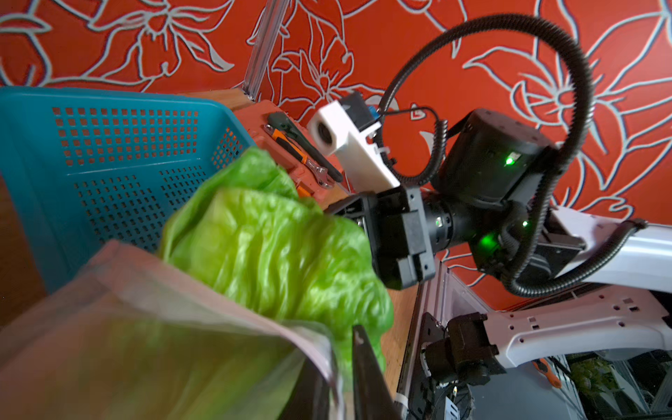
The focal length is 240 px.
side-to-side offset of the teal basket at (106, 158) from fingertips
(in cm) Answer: left: 34.5
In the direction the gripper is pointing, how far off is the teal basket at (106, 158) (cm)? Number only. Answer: 27.5
